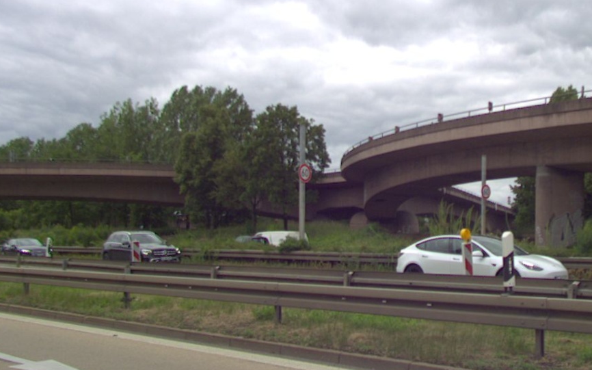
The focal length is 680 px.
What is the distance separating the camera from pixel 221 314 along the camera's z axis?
1091 cm

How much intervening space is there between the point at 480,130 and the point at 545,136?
12.1 feet

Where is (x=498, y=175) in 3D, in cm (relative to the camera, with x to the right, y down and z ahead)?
(1293, -62, 4261)

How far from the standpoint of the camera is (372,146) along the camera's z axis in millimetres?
52137

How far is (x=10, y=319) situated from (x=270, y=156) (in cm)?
4428

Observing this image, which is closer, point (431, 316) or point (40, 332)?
point (431, 316)

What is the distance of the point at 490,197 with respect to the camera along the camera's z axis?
1339 inches

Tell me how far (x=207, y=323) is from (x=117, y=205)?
234 feet

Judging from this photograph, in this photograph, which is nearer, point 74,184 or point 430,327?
point 430,327

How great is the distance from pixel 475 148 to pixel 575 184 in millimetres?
6732

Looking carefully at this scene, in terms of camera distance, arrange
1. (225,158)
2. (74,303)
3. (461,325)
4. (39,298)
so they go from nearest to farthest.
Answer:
1. (461,325)
2. (74,303)
3. (39,298)
4. (225,158)

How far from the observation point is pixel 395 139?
4768cm

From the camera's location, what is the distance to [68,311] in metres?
12.9

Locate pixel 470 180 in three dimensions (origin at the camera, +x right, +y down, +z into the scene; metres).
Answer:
(12.17, -0.32, 46.50)

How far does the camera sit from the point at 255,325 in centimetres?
968

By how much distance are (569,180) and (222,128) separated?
38.4 meters

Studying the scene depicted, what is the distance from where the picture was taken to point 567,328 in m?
6.21

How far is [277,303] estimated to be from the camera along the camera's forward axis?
9250 millimetres

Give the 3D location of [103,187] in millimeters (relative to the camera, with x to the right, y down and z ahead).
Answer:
(-20464, 306, 76064)

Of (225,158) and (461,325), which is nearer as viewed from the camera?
(461,325)

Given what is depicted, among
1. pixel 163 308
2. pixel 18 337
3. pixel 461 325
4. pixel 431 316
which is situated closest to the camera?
pixel 431 316

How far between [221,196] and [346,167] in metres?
11.7

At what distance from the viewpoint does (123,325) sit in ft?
36.2
